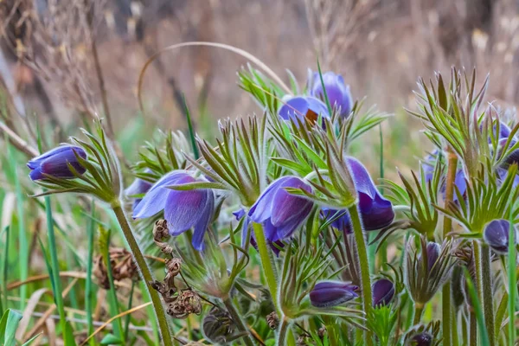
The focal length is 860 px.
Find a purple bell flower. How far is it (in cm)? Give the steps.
Position in the image: (179, 206)
Edges: (149, 190), (209, 221)
Size in pixels = sqrt((209 - 149)**2 + (221 - 190)**2) = 68 px
Physical size ~ 3.8 cm
Depth = focal length * physical size / size in pixels = 860 * 3.8 / 68 = 48.1 cm
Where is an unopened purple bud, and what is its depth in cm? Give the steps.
Position in the image: (57, 163)
Edges: (31, 169), (86, 156)
Size in pixels = sqrt((86 - 31)**2 + (169 - 156)**2) = 57 px
Physical size ~ 3.1 cm
Depth = focal length * physical size / size in pixels = 860 * 3.1 / 57 = 46.8 cm
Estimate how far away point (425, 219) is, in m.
0.488
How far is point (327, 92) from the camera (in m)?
0.565
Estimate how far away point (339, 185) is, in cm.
44.0
